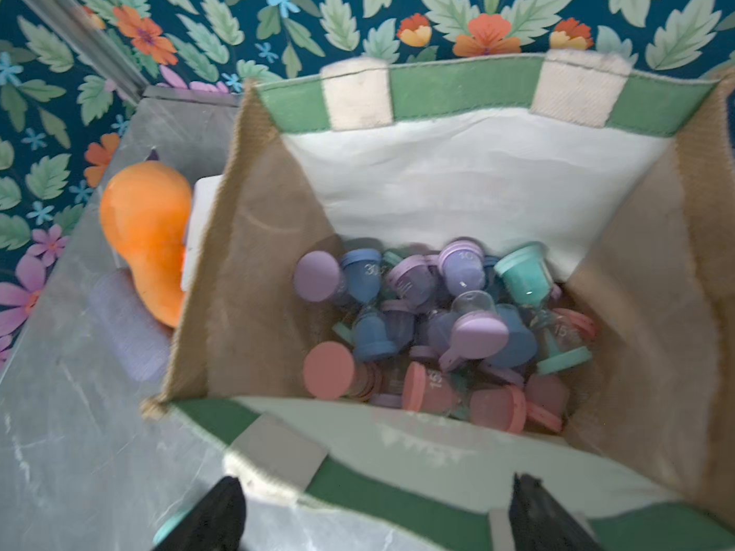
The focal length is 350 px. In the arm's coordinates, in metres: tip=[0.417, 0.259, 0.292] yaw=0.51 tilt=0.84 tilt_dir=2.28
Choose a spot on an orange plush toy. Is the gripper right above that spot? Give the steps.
Orange plush toy: at (146, 195)
Going straight down, the gripper lands at: (406, 474)
Gap right in the image: about -0.297 m
Gap up in the image: about 0.256 m
Image right, in the arm's axes = (cos(yaw), sin(yaw)) = (cos(0.51), sin(0.51)) = (0.873, 0.488)
Image up, in the arm's axes = (-sin(yaw), cos(yaw)) = (-0.488, 0.873)
Move = gap right * image right + gap up * image up = -0.297 * (0.873, 0.488) + 0.256 * (-0.488, 0.873) = (-0.384, 0.079) m
Target = tip + move = (0.417, 0.259) + (-0.384, 0.079) = (0.033, 0.338) m
Distance to move = sqrt((-0.384)^2 + 0.079^2) = 0.392 m
Lined up (within 0.02 m)? 0.392 >= 0.02, so no
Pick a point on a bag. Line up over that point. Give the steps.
Bag: at (564, 150)
Going straight down, the gripper lands at: (406, 474)
Gap right in the image: about 0.098 m
Gap up in the image: about 0.163 m
Image right, in the arm's axes = (cos(yaw), sin(yaw)) = (cos(0.51), sin(0.51)) = (0.873, 0.488)
Image up, in the arm's axes = (-sin(yaw), cos(yaw)) = (-0.488, 0.873)
Move = gap right * image right + gap up * image up = 0.098 * (0.873, 0.488) + 0.163 * (-0.488, 0.873) = (0.006, 0.190) m
Target = tip + move = (0.417, 0.259) + (0.006, 0.190) = (0.423, 0.449) m
Distance to move = sqrt(0.006^2 + 0.190^2) = 0.190 m
Lined up before the move (within 0.02 m)? 0.190 >= 0.02, so no
